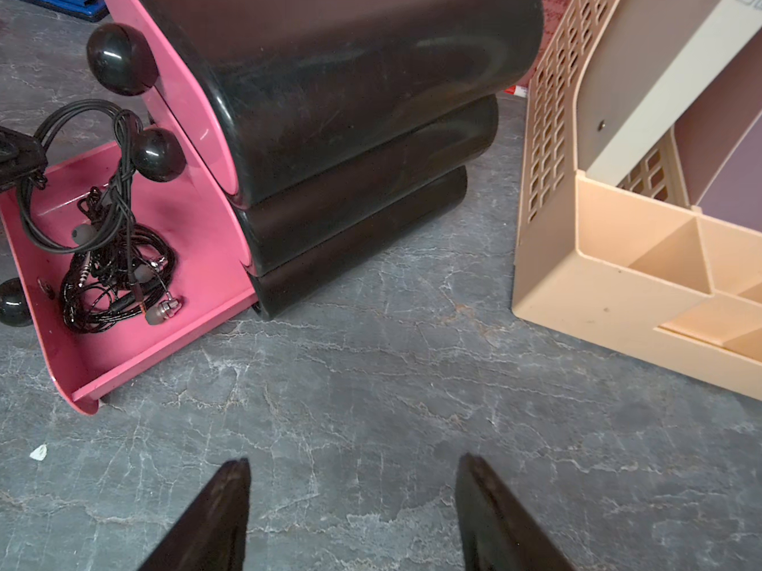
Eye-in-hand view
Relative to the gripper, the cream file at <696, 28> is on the right.
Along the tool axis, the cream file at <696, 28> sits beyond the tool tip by 16.1 cm.
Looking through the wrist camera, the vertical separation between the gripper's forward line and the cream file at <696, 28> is 10.0 cm up.
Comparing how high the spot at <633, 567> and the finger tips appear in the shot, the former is lower.
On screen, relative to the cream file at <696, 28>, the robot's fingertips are lower.
